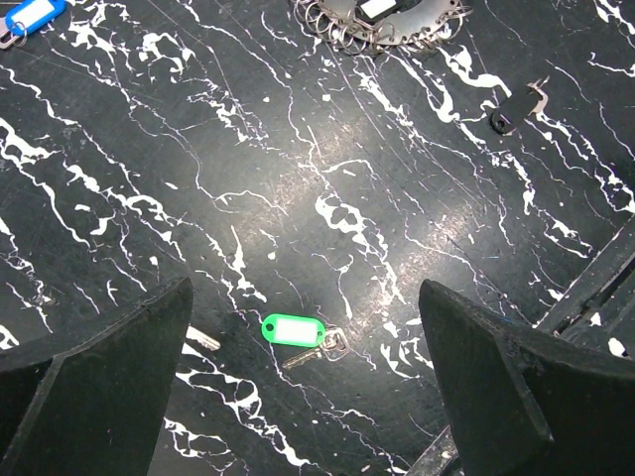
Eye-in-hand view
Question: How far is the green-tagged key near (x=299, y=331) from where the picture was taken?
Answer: 30 cm

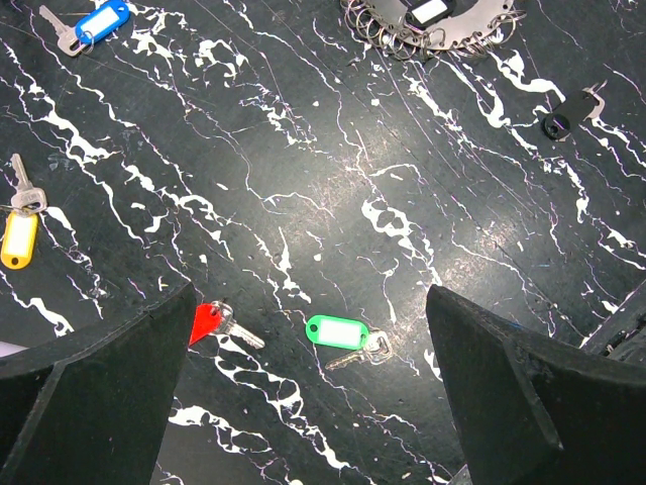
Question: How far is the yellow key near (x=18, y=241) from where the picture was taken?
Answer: 31 cm

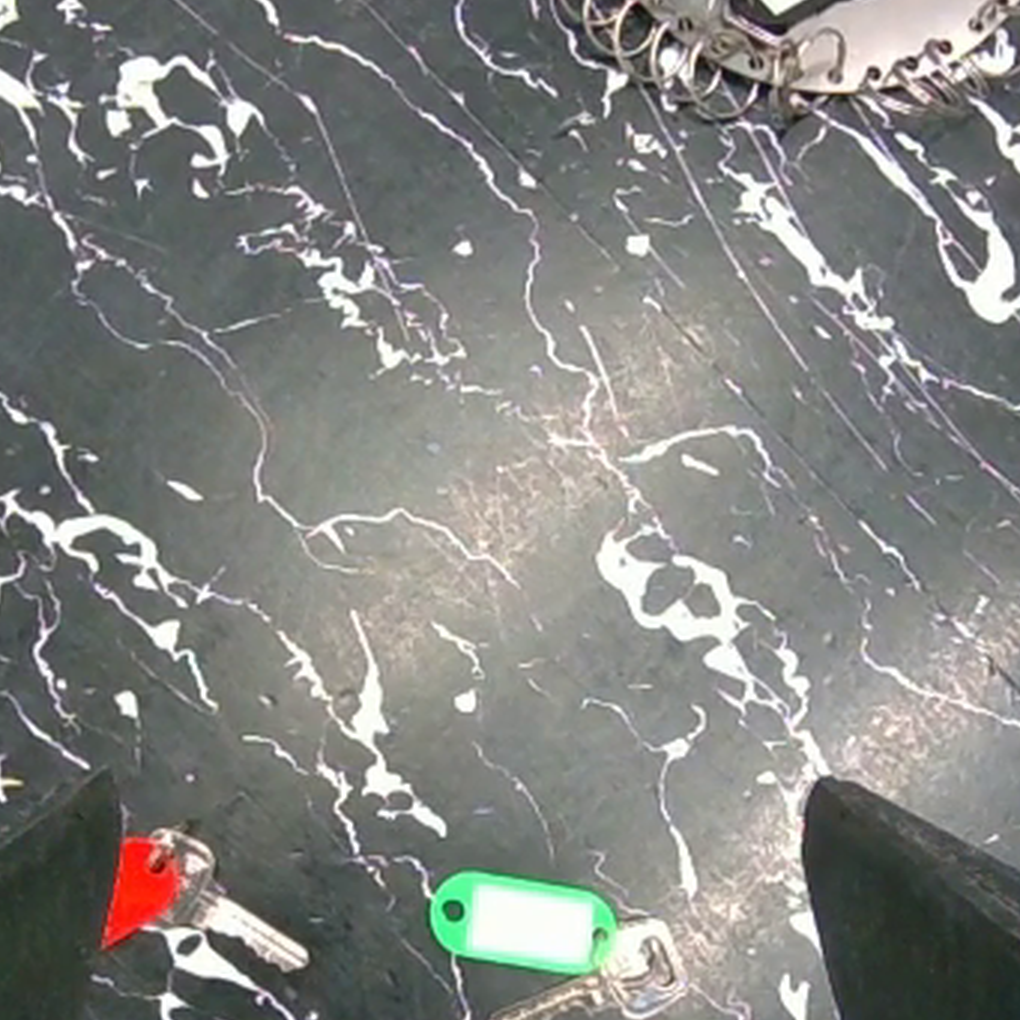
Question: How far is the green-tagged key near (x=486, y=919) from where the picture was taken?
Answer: 31 cm

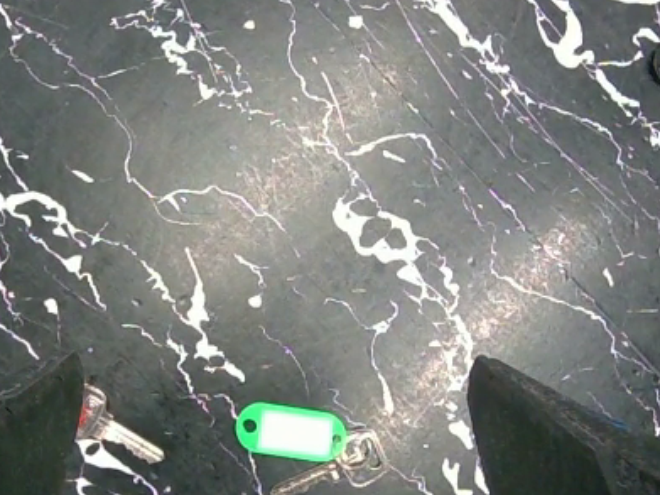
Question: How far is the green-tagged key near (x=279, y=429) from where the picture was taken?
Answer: 29 cm

